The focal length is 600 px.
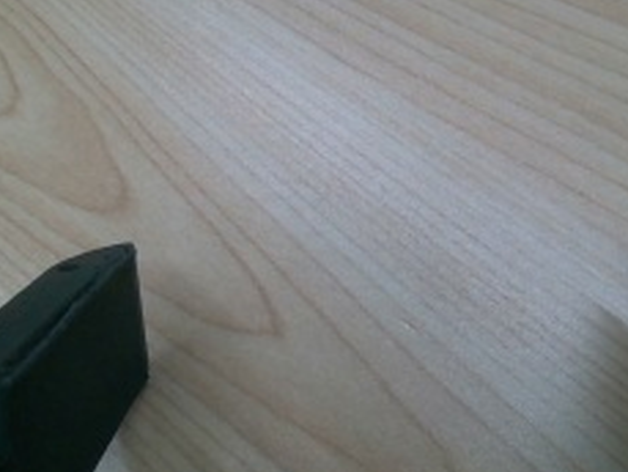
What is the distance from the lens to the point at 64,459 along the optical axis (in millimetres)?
65

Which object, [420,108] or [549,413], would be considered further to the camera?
[420,108]

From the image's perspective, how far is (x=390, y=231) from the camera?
11.5 centimetres

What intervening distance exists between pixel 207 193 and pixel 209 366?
0.115 feet

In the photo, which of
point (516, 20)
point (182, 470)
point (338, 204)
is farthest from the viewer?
point (516, 20)

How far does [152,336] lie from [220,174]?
0.115 ft

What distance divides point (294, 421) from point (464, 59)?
3.46 inches

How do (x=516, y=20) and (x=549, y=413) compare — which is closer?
(x=549, y=413)

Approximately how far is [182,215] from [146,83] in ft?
0.117

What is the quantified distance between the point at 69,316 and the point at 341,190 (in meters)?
0.064

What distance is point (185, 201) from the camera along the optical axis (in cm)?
12.0

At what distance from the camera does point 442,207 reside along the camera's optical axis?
11.7cm

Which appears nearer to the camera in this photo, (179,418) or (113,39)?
(179,418)

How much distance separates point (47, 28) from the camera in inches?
5.65

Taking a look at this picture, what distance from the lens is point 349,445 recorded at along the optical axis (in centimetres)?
9.7

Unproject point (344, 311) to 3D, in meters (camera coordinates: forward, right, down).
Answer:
(0.108, 0.006, 0.014)

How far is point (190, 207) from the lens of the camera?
11.9 cm

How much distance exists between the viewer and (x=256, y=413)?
10.0cm

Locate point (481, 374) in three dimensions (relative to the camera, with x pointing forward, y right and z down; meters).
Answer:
(0.101, 0.029, 0.024)

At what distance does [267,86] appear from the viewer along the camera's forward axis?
5.22 inches

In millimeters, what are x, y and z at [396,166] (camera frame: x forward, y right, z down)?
(122, 17, -14)

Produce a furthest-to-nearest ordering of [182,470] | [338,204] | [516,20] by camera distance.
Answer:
[516,20] → [338,204] → [182,470]

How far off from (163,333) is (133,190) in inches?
1.23
